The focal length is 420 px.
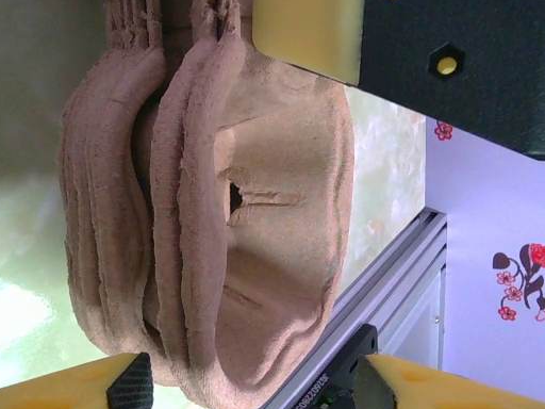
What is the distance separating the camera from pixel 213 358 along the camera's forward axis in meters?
0.094

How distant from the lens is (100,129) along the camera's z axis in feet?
0.316

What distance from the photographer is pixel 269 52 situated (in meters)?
0.099

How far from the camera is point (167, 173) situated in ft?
0.292

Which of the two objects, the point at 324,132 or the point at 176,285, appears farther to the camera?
the point at 324,132

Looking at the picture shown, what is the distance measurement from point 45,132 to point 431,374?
13.7 cm

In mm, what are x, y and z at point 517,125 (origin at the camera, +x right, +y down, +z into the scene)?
(39, -13, 69)

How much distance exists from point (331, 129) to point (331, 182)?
0.063ft

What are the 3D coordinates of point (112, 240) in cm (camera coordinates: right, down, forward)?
(-3.9, 0.9, 10.0)

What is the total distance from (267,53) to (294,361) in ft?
0.324

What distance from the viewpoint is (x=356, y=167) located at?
1.069ft

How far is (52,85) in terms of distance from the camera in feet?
0.461

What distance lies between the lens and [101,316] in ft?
0.358

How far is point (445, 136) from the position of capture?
0.499 metres

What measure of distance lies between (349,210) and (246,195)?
4.2 centimetres

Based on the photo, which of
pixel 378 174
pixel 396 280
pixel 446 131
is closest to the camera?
pixel 378 174

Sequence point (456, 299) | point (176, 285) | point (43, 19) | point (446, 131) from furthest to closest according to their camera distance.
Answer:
point (456, 299) > point (446, 131) > point (43, 19) > point (176, 285)

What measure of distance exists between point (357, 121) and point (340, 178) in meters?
0.171

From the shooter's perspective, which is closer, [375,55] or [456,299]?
[375,55]

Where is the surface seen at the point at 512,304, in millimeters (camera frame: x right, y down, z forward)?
(295, 123, 526)

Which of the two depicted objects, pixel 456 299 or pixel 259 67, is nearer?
pixel 259 67

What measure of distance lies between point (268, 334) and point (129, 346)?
48 mm

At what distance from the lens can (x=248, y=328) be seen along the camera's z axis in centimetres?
14.1
